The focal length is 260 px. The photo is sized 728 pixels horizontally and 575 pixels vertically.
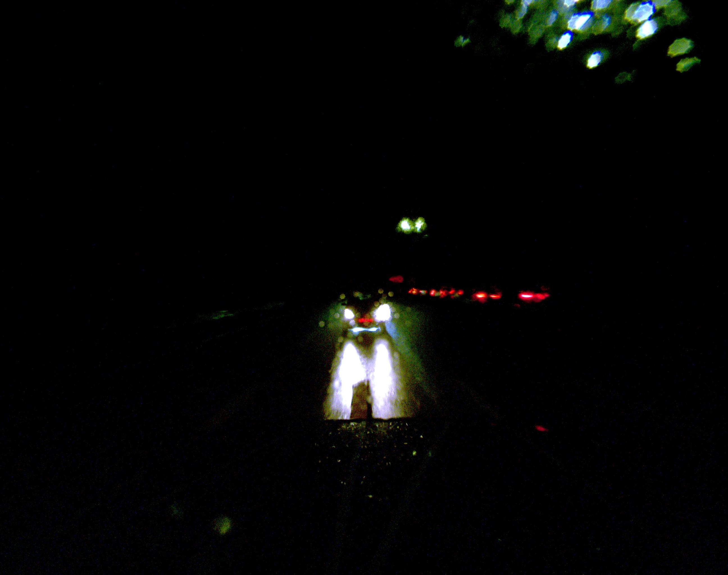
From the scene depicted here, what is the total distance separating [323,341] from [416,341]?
295cm

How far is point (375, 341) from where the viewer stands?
7.94 meters

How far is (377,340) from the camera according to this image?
866 centimetres

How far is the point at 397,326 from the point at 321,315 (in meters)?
7.05

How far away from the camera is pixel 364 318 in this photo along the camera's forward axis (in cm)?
929

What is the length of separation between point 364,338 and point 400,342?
5.46 ft

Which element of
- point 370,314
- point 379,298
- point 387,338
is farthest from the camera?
point 379,298

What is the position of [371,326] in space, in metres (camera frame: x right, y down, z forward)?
(0.22, 1.25, 8.98)

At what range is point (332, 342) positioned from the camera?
7997 millimetres

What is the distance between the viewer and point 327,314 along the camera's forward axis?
17.2 m

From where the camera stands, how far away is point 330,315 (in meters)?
16.7

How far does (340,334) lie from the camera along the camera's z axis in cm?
938

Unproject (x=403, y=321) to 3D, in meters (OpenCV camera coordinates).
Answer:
(1.84, 1.51, 12.32)

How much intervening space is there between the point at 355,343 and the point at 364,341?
44cm

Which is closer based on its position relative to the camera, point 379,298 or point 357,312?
point 357,312

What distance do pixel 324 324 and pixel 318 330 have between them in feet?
4.59

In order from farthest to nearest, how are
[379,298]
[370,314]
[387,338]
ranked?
1. [379,298]
2. [370,314]
3. [387,338]

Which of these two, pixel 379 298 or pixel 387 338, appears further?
pixel 379 298

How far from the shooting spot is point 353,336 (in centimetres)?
875

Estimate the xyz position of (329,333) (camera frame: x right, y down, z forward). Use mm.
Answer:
(-1381, 1646, 9663)

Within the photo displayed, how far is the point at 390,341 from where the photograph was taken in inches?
313

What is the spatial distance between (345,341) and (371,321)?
1259 millimetres
